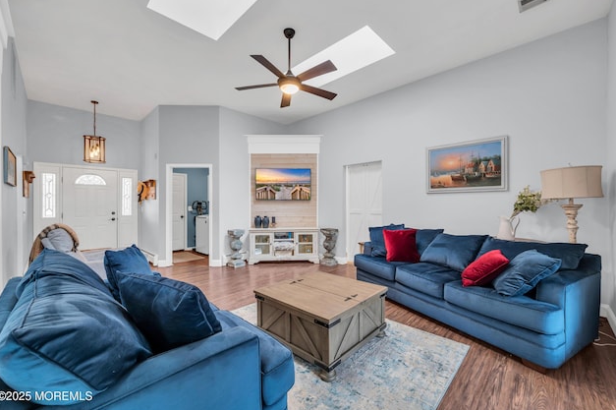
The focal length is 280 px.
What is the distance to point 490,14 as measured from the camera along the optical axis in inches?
113

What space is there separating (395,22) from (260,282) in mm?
3827

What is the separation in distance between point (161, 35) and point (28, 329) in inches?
137

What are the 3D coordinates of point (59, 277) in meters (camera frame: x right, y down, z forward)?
(-1.14, 0.33, 1.29)

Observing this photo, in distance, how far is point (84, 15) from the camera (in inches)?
114

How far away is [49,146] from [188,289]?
650cm

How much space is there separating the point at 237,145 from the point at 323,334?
4.63 m

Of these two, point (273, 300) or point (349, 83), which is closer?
point (273, 300)

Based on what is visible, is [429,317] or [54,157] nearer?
[429,317]

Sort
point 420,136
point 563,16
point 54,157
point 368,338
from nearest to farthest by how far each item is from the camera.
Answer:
point 368,338 → point 563,16 → point 420,136 → point 54,157

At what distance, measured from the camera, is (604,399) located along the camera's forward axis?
5.76 ft

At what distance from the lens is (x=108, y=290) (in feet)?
6.01

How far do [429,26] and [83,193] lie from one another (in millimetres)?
7032

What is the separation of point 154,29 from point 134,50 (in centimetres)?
67

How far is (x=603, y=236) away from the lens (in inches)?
114

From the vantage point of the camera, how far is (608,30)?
9.29 ft

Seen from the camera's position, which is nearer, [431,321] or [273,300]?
[273,300]

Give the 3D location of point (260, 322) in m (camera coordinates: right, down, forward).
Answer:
(-0.43, 1.07, 2.55)

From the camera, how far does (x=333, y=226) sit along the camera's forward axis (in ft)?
18.9

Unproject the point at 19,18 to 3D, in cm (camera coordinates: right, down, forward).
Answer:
(-301, -195, 294)

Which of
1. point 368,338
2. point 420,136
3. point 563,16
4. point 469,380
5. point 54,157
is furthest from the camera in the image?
point 54,157

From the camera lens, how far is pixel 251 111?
229 inches

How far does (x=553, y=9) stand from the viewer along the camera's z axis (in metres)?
2.79
